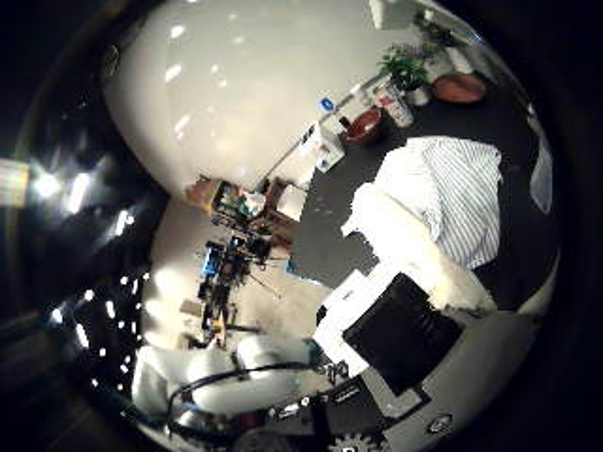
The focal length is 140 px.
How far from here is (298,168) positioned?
137.7 cm

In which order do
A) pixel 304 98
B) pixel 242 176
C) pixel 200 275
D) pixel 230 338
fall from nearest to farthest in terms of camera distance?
pixel 304 98
pixel 242 176
pixel 230 338
pixel 200 275

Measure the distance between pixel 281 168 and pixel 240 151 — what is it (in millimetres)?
486

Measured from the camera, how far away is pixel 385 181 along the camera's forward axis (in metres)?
0.404

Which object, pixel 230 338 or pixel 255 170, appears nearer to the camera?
pixel 255 170

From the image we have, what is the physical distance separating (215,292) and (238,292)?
134.9 cm

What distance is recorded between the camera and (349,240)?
46.4cm

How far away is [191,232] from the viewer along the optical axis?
481.8 cm

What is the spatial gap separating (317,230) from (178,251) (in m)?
6.195

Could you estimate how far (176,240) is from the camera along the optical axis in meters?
4.455

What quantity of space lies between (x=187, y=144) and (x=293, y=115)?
4.978 feet

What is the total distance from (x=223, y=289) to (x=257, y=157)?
5.143 m

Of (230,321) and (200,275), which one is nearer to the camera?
(230,321)

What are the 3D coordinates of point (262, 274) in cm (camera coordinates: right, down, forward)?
(-79.4, 110.2, 292.7)

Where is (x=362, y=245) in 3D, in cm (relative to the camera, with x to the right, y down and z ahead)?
(19.3, 6.9, 41.2)

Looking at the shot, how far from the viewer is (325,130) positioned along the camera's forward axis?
699 millimetres

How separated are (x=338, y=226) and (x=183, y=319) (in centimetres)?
656.6

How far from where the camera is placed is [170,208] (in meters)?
4.614

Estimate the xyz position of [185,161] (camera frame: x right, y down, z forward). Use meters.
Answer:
(-1.838, -1.005, 1.779)

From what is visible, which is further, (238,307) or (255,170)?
(238,307)

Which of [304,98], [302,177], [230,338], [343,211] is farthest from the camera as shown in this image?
[230,338]

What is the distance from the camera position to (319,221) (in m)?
0.653

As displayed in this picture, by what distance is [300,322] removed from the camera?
146.8 cm
